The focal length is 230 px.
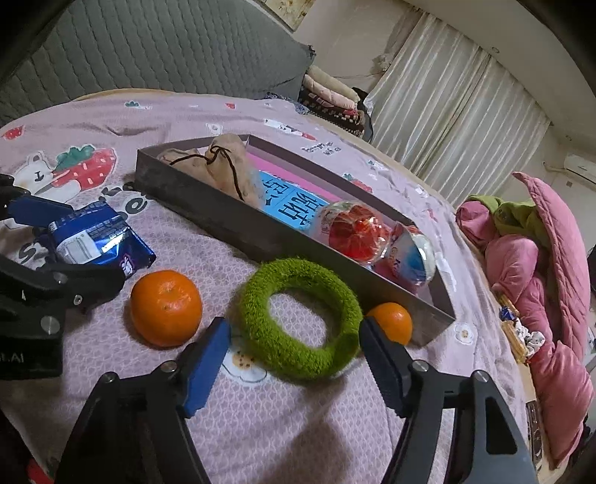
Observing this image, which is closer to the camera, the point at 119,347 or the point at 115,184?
the point at 119,347

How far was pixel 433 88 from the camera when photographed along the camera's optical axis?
1.705 metres

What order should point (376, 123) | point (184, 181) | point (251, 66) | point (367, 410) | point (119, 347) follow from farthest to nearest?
1. point (376, 123)
2. point (251, 66)
3. point (184, 181)
4. point (367, 410)
5. point (119, 347)

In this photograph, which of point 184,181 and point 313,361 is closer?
point 313,361

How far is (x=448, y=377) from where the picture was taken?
0.208 feet

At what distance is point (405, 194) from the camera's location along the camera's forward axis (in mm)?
620

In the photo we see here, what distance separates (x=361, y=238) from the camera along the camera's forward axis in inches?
5.87

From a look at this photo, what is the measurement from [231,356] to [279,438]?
1.89 inches

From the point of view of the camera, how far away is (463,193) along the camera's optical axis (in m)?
2.205

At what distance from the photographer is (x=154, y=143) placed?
9.80 inches

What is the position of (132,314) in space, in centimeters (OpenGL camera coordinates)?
(-7.8, -2.6, -8.7)

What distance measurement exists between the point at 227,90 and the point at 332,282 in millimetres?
1143

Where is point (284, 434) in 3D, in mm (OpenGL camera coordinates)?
(-5, -81, -84)

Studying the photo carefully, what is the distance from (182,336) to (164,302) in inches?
0.72

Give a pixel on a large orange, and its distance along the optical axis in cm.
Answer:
[165, 307], 9.0 cm

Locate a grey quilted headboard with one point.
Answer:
(149, 44)

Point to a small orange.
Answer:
(391,322)

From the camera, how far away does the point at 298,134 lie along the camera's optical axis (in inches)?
22.42

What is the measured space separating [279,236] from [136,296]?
0.306 feet

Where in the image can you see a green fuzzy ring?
(300,316)

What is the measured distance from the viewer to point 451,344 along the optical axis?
19.3cm
